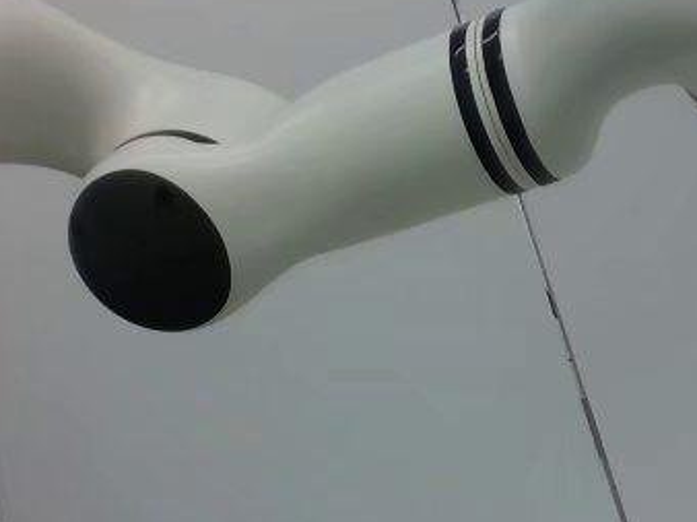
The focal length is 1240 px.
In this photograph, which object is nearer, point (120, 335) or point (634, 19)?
point (634, 19)

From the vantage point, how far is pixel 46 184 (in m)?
0.869

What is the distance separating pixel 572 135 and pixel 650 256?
0.455 meters

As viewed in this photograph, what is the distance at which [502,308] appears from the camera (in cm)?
85.0

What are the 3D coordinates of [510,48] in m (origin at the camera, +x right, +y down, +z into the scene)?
(0.053, -0.069, 0.409)

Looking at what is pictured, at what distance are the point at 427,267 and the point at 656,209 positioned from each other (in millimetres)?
163

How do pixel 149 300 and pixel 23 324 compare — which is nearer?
pixel 149 300

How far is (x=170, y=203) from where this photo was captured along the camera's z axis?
44.4 cm

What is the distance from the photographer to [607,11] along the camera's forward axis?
0.384 m

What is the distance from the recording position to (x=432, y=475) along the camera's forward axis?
0.845m

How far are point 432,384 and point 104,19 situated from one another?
0.330m

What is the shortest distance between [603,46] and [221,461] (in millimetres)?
534

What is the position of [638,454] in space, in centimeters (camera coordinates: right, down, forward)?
(19.9, 13.3, 83.9)

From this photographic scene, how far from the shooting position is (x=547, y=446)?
0.843 m

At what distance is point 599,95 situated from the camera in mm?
404

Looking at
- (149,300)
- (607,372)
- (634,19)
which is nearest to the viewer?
(634,19)

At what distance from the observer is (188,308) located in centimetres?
46.1

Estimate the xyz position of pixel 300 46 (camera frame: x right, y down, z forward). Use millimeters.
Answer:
(-32, -145, 870)

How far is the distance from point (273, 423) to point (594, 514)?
0.229 meters

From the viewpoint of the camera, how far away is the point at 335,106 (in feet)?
1.437

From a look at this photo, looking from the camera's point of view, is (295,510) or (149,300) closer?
(149,300)

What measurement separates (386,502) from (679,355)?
225 mm

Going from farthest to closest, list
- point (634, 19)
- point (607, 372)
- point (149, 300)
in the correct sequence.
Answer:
point (607, 372)
point (149, 300)
point (634, 19)
